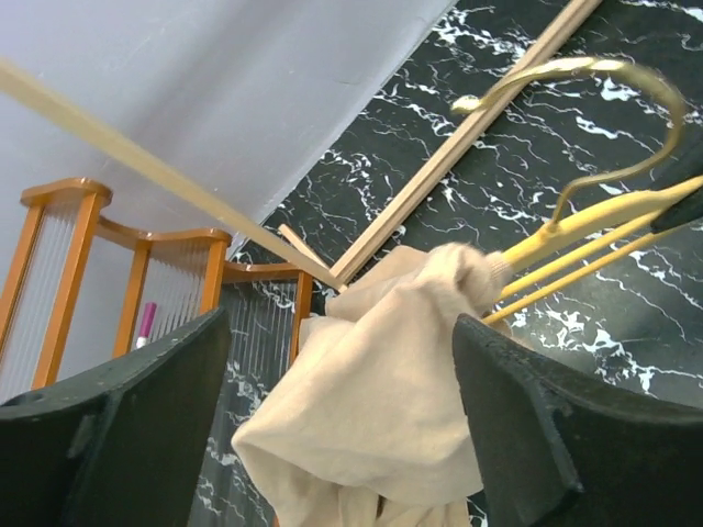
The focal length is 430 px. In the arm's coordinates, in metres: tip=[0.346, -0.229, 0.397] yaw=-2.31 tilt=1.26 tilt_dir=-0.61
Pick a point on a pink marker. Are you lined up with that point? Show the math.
Pink marker: at (149, 307)
Where the gripper would land if lowered vertically: (380, 344)
Offset right in the image ≈ -0.344 m
Offset up in the image ≈ 0.097 m
Image right, in the arm's axes = (cos(yaw), sin(yaw)) = (cos(-2.31), sin(-2.31)) = (-0.674, -0.739)
Image up, in the arm's axes = (-sin(yaw), cos(yaw)) = (0.739, -0.674)
Move = offset right * image right + offset up * image up = -0.344 * (-0.674, -0.739) + 0.097 * (0.739, -0.674) = (0.304, 0.189) m
New position = tip + move = (0.346, -0.229) + (0.304, 0.189) = (0.650, -0.040) m
Length of the move = sqrt(0.304^2 + 0.189^2) = 0.358 m
Lined up (within 0.02 m)? 0.358 >= 0.02, so no
